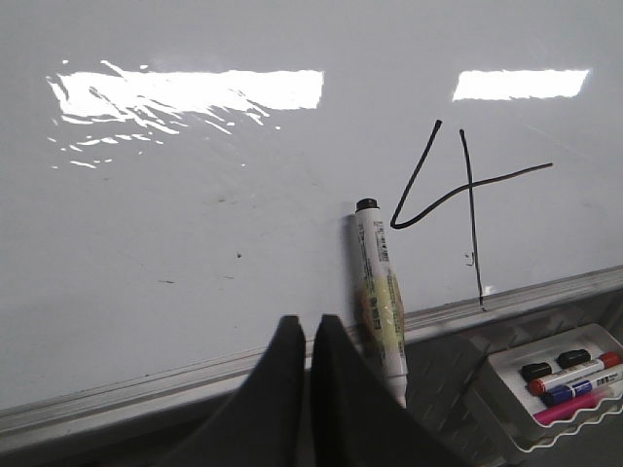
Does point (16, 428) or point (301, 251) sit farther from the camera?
point (301, 251)
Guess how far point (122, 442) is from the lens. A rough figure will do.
25 cm
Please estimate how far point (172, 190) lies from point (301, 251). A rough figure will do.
9 cm
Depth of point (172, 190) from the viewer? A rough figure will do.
27 cm
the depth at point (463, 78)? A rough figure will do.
40 cm
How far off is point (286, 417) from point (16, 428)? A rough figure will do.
20 cm
